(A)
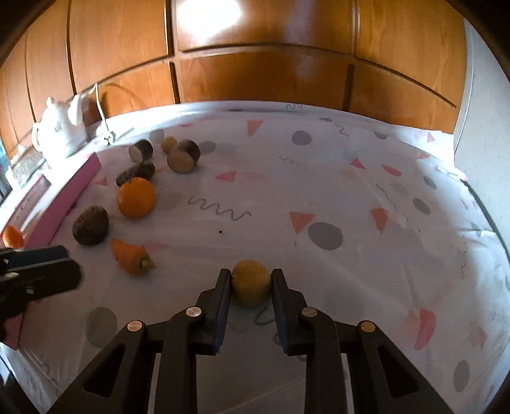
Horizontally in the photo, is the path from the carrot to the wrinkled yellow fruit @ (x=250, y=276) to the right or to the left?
right

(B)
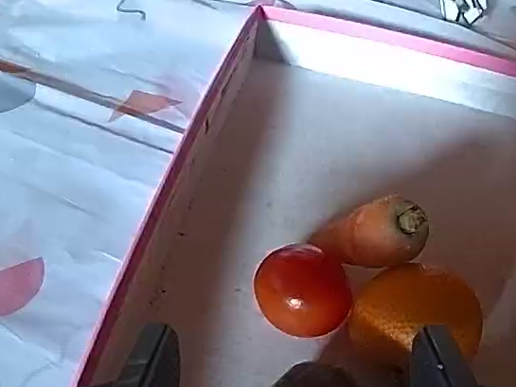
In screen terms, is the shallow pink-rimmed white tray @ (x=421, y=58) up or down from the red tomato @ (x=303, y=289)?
up

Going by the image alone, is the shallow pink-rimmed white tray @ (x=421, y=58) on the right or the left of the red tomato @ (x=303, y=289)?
right

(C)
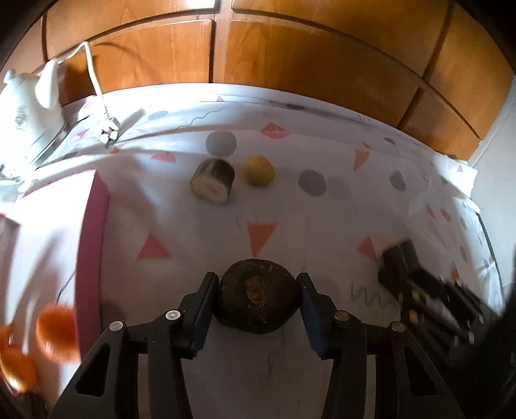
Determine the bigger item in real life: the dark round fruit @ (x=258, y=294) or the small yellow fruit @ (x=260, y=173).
the dark round fruit

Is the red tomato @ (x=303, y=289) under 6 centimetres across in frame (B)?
yes

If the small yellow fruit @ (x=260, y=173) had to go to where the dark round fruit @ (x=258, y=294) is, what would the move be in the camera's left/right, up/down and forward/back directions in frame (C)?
0 centimetres to the left, 8 centimetres down, 7 centimetres back

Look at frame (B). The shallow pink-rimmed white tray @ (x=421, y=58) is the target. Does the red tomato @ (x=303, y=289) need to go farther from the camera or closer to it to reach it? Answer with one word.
farther

